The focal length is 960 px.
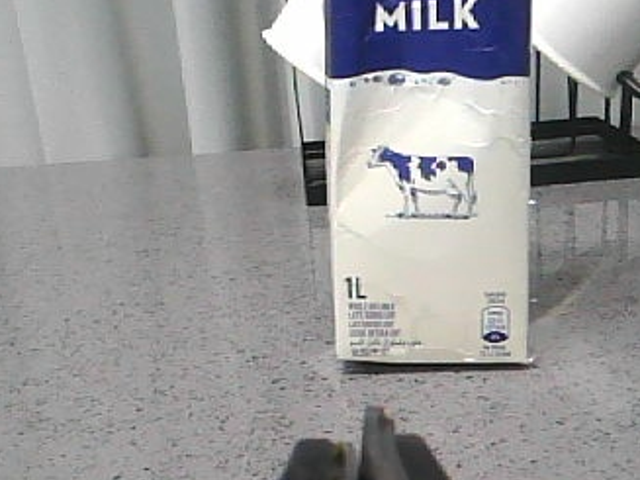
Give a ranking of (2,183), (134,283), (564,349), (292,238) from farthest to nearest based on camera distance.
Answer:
(2,183) > (292,238) > (134,283) > (564,349)

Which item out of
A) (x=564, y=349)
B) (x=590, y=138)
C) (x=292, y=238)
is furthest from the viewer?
(x=590, y=138)

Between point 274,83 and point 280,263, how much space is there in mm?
308

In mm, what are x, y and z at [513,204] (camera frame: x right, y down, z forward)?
(69, -13, 342)

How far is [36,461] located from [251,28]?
506 millimetres

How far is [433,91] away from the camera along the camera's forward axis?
335 mm

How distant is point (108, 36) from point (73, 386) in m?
0.448

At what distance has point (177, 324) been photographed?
0.442 meters

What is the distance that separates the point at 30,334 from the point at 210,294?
86 millimetres

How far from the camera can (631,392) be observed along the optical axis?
33.9 centimetres

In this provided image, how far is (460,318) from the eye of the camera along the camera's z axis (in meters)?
0.358

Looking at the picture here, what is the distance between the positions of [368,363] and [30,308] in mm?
189

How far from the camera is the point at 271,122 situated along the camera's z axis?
0.796 metres

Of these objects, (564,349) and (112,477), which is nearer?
(112,477)

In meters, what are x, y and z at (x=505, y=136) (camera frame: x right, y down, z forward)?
(0.065, -0.036, 0.334)

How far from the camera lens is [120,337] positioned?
17.03 inches

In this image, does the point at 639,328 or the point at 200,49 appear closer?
the point at 639,328

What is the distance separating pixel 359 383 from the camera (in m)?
0.367

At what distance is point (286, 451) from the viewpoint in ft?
1.058

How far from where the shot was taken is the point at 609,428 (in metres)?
0.317

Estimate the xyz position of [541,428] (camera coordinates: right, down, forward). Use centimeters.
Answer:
(7.5, 6.4, 32.2)

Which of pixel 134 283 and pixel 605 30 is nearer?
pixel 134 283

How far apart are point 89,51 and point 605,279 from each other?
486 millimetres
